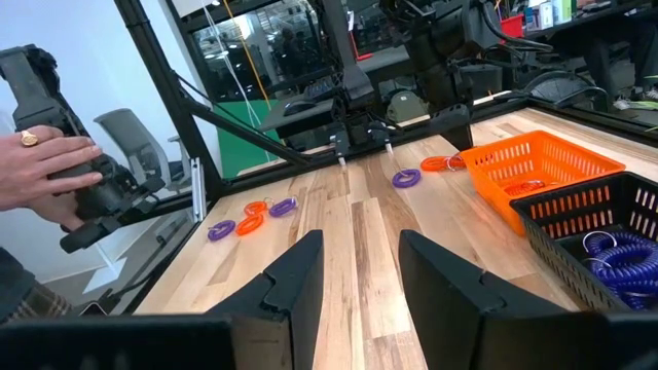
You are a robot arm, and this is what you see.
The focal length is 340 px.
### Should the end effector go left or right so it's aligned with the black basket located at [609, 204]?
right

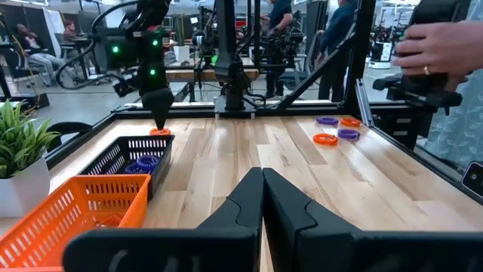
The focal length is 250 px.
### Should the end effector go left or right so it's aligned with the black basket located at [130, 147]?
left

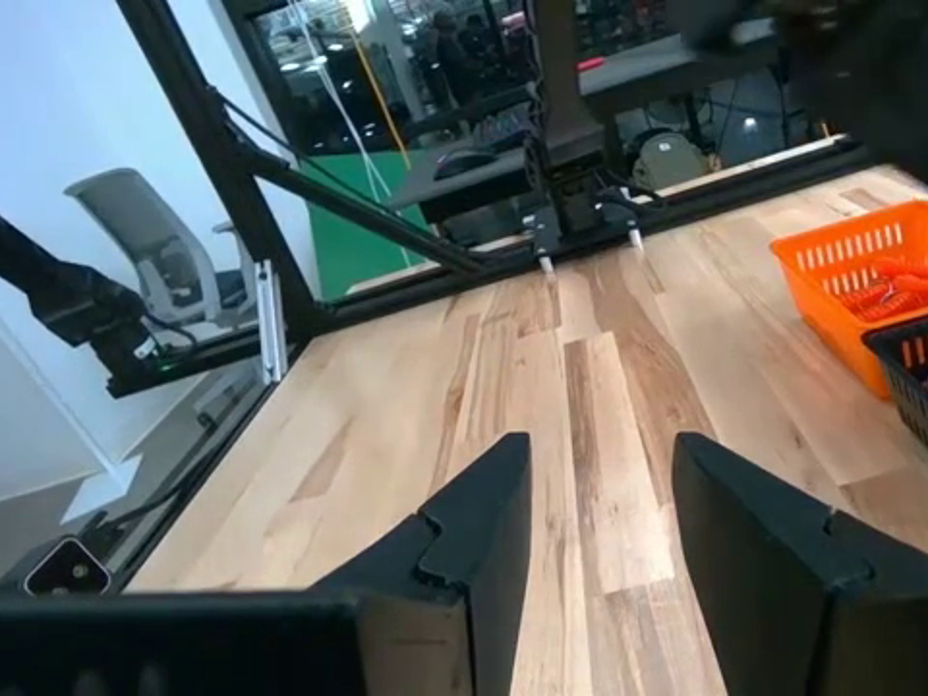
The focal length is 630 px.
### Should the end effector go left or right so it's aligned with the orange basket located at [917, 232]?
right

